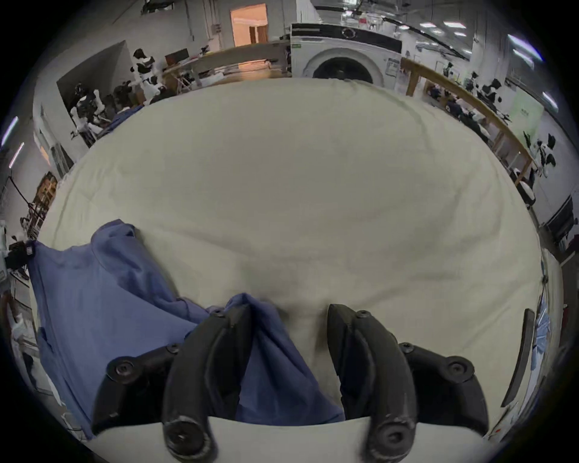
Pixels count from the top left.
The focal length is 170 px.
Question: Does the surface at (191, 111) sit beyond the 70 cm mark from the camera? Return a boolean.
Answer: false

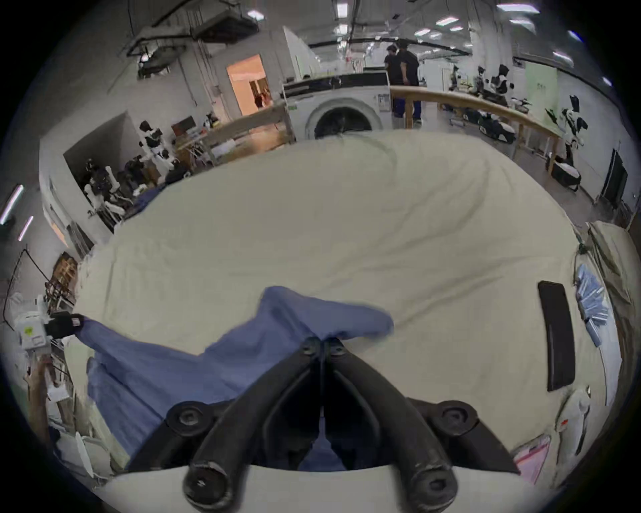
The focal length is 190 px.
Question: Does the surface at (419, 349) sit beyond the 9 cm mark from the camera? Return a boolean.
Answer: true

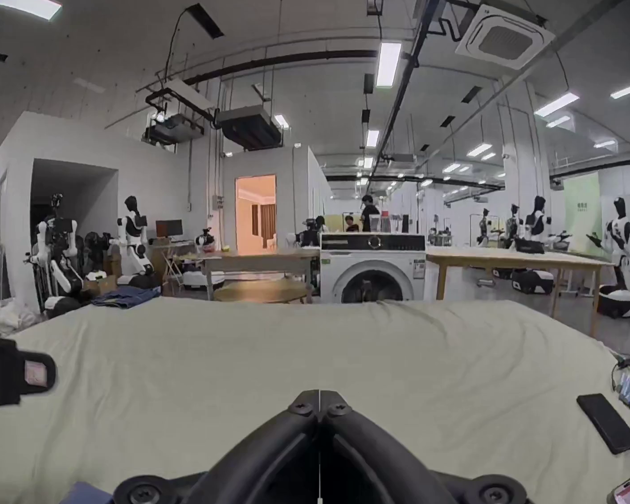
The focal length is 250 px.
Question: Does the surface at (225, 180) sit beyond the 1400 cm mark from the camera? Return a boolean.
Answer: false

